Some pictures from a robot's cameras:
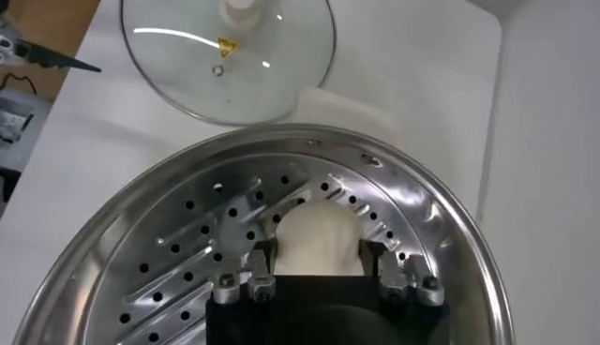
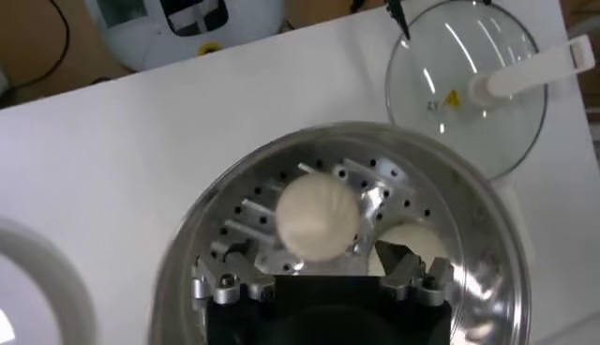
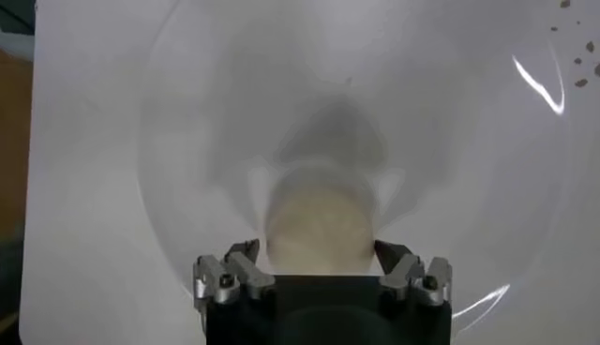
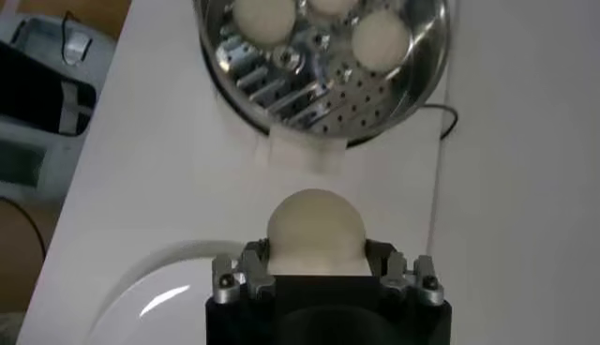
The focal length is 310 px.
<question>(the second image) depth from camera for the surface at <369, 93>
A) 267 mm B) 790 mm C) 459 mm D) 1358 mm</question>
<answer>C</answer>
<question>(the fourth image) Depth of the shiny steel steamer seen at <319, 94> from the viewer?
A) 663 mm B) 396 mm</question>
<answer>B</answer>
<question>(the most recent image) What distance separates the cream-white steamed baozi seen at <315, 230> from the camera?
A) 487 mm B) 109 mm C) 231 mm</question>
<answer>C</answer>
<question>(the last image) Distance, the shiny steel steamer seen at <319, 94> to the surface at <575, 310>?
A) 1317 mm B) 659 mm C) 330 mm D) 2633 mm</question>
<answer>B</answer>
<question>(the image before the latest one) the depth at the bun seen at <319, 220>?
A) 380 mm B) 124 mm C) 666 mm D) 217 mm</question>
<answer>D</answer>
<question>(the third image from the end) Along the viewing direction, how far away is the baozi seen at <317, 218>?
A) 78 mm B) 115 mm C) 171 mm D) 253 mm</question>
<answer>D</answer>
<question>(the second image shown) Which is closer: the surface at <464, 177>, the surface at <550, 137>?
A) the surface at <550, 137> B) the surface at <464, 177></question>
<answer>B</answer>
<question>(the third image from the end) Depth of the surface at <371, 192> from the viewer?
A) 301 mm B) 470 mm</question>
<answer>A</answer>
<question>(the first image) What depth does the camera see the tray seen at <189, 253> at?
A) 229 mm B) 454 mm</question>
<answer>A</answer>
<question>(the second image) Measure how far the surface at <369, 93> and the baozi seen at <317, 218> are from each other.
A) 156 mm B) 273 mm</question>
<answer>B</answer>
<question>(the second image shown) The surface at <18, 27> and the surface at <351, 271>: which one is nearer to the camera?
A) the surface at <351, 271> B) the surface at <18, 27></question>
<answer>A</answer>
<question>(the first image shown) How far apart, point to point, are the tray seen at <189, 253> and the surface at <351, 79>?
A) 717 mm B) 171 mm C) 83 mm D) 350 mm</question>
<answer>D</answer>
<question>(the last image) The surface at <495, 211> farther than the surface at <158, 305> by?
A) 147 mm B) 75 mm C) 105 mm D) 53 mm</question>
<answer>A</answer>
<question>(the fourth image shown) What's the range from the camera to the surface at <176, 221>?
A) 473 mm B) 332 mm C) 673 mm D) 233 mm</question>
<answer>A</answer>
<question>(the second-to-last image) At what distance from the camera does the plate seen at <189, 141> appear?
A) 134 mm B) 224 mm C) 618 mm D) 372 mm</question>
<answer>B</answer>
